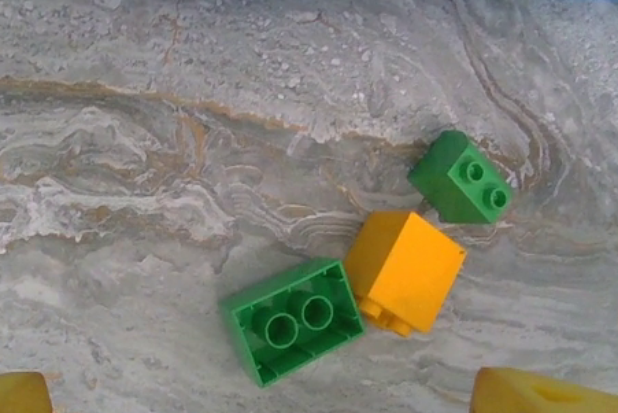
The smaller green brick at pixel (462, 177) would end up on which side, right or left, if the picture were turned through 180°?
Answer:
left
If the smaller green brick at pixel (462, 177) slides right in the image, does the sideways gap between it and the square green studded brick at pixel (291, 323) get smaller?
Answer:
no
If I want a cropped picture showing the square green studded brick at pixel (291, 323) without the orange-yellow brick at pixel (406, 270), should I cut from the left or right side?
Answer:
right
